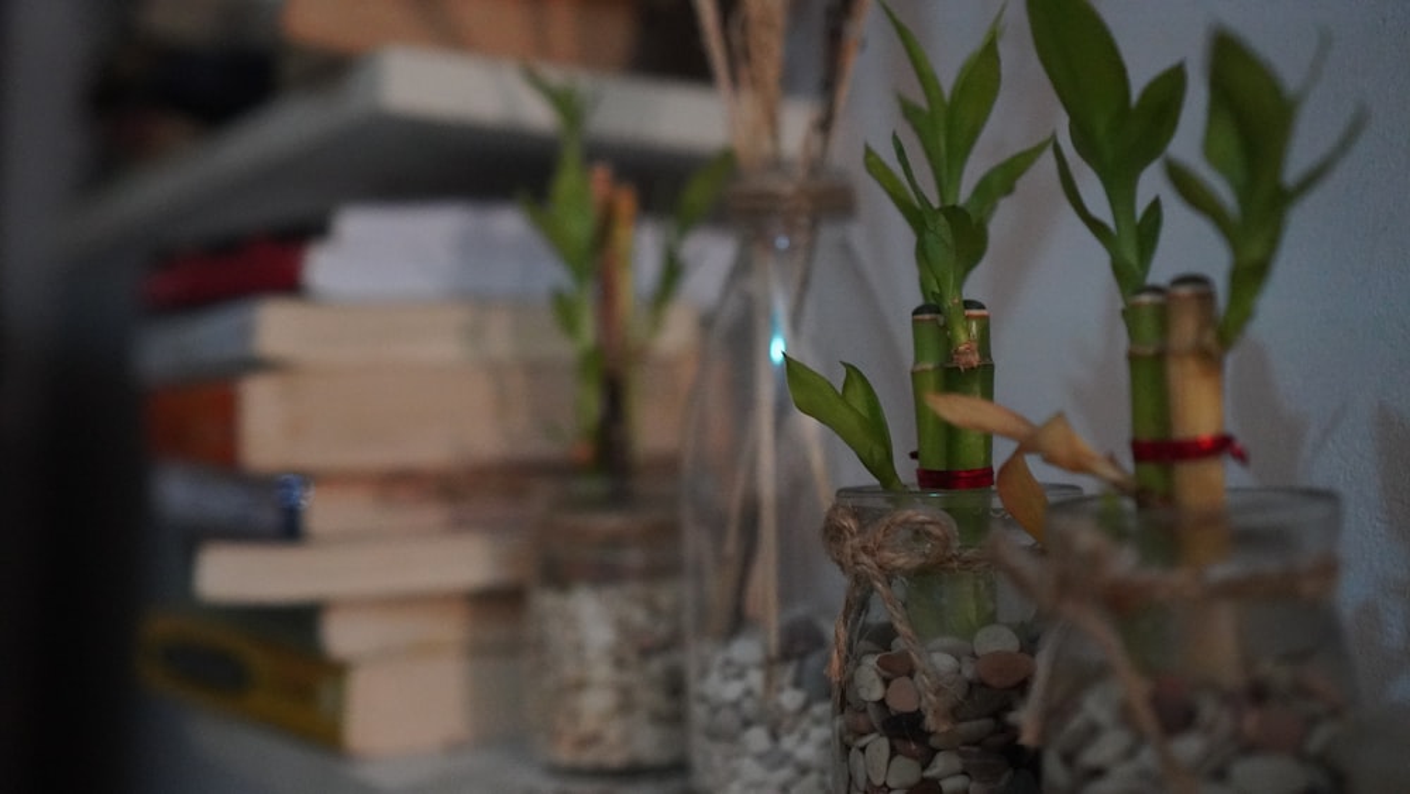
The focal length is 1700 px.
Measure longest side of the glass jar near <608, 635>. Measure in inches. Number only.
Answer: 4.1
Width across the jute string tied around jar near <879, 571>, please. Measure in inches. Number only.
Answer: 1.6
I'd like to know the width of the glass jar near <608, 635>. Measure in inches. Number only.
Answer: 2.3
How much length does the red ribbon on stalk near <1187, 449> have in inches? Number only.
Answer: 1.1
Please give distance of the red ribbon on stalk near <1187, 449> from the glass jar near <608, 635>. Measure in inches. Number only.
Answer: 10.8
